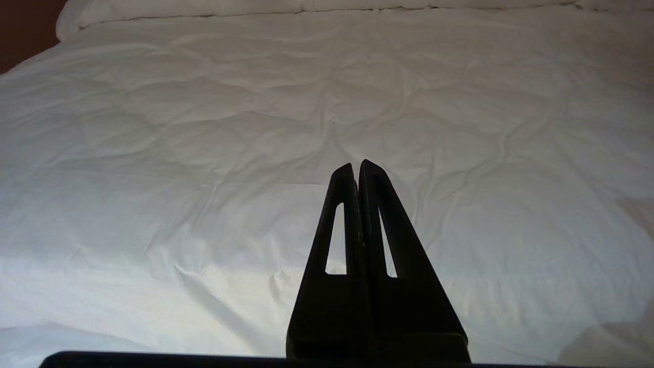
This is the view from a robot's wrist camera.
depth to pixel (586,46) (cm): 81.3
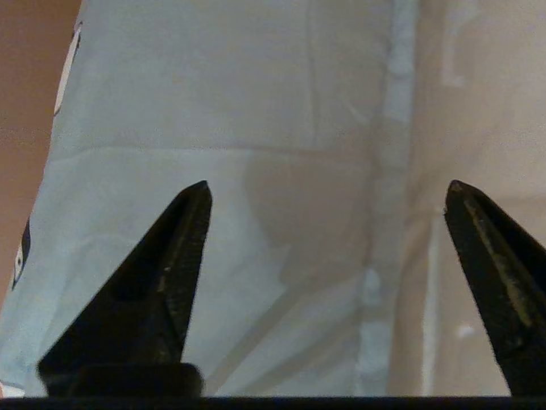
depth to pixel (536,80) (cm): 20.9
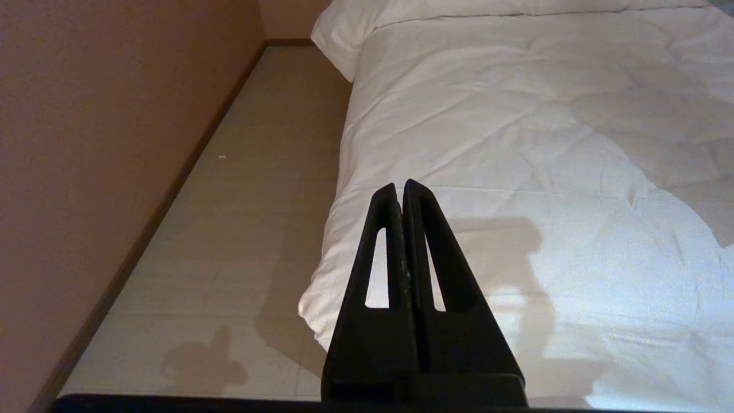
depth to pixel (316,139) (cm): 154.6
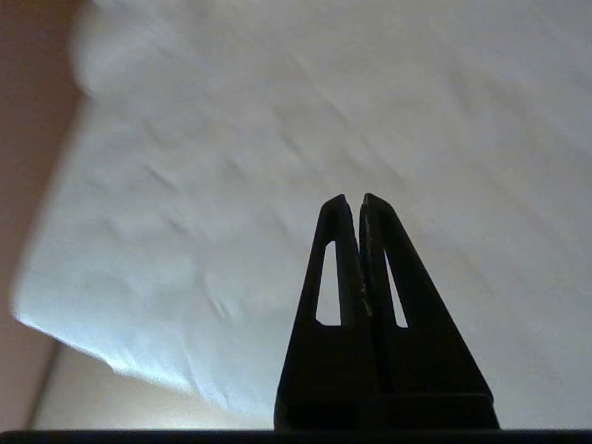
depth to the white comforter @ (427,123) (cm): 63.6
